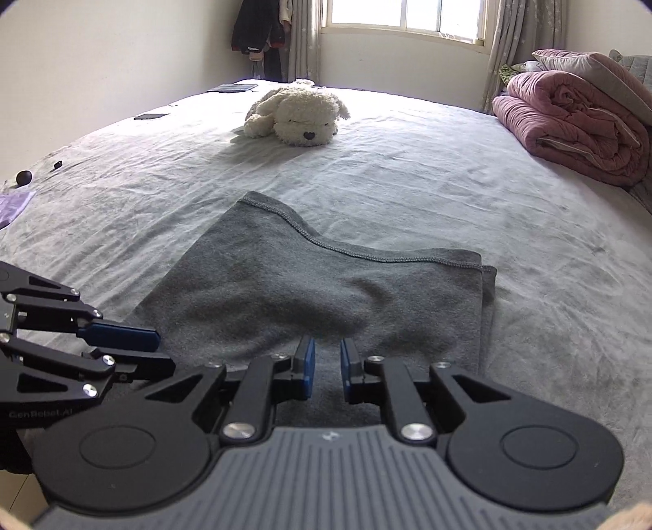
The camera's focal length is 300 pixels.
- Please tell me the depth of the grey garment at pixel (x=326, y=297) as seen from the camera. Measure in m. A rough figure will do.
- About 0.22 metres.
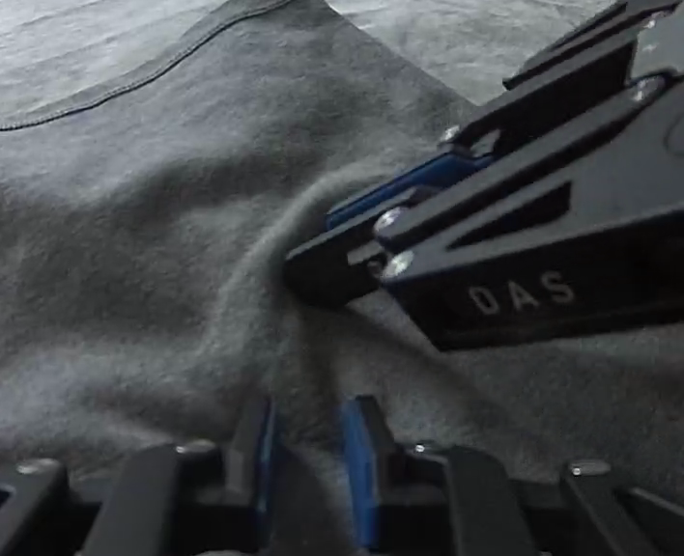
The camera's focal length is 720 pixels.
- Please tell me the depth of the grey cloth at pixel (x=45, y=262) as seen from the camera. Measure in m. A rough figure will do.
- About 0.20 metres.
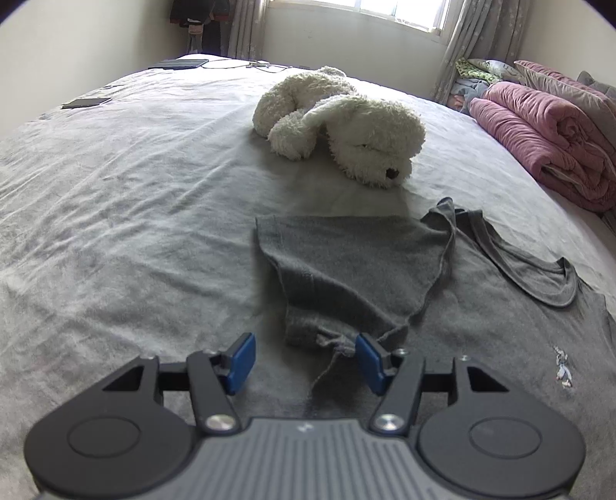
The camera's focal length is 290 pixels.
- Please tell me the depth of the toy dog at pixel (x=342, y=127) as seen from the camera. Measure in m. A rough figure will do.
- About 0.33 metres.
